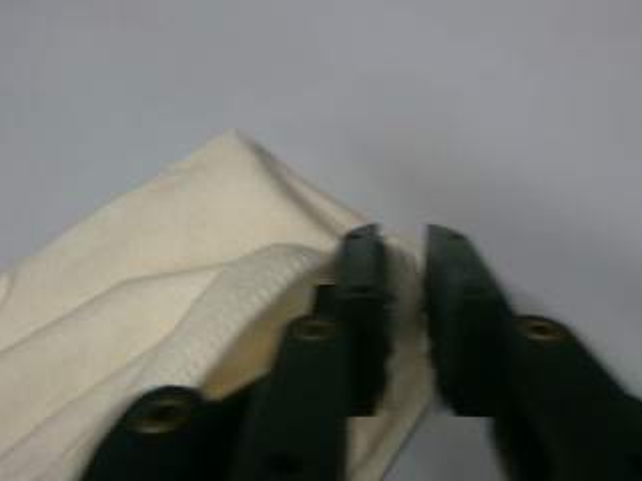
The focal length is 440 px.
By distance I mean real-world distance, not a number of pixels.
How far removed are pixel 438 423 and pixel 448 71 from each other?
0.470ft

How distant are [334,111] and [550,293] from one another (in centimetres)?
11.2

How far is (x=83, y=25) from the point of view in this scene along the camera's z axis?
25.8 centimetres

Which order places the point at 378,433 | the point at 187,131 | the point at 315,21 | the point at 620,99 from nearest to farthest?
1. the point at 378,433
2. the point at 620,99
3. the point at 187,131
4. the point at 315,21

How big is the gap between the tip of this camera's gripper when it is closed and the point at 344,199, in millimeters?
55

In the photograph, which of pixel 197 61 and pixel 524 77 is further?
pixel 197 61

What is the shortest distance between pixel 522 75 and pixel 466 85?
0.078 ft

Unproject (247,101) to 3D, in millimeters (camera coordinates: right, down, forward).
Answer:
(-32, -62, 198)

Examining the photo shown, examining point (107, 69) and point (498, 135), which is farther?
point (107, 69)

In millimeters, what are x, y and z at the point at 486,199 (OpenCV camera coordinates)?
(58, -14, 149)

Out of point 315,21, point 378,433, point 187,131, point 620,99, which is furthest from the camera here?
point 315,21

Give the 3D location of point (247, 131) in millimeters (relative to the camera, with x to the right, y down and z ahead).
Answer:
(-31, -46, 188)

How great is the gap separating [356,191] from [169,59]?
0.433 feet

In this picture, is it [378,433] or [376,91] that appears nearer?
[378,433]

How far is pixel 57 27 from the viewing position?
10.28 inches

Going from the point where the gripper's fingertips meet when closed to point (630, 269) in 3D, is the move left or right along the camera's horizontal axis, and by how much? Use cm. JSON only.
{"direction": "right", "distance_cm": 7.8}

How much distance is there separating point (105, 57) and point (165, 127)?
0.073 m

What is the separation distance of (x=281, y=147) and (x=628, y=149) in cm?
13.1

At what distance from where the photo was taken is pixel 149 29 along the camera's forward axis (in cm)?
24.3

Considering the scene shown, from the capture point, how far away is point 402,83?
186 mm

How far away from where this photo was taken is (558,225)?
0.139 metres

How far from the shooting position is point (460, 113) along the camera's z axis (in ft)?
0.562

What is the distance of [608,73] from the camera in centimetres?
16.8

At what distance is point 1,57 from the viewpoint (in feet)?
0.836

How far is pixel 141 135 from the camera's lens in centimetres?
20.0

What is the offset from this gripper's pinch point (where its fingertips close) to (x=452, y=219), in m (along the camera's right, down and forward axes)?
(0.027, -0.014, 0.037)

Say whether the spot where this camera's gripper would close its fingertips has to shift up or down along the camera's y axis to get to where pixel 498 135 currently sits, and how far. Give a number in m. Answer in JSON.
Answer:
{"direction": "up", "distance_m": 0.047}
